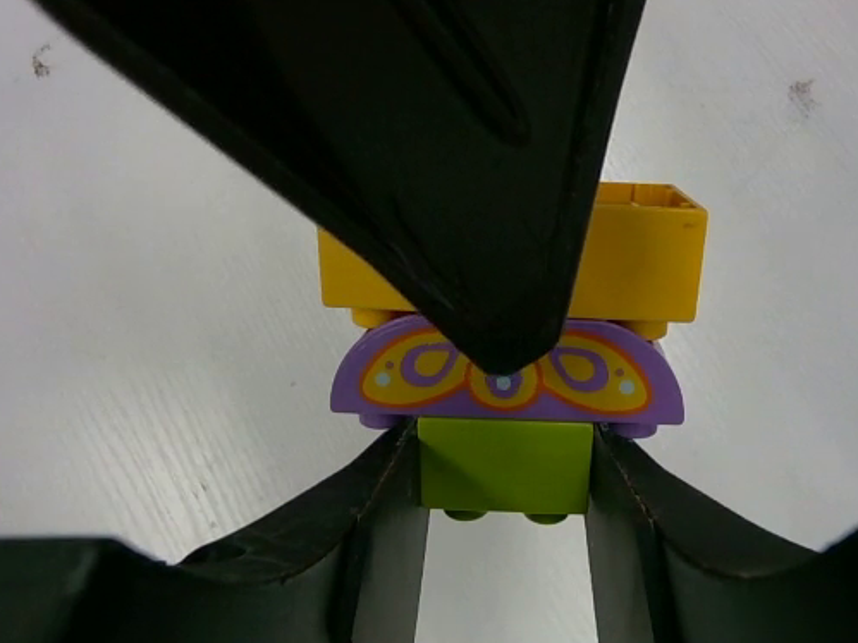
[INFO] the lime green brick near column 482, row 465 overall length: 3.1 cm
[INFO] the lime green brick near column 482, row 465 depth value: 12.4 cm
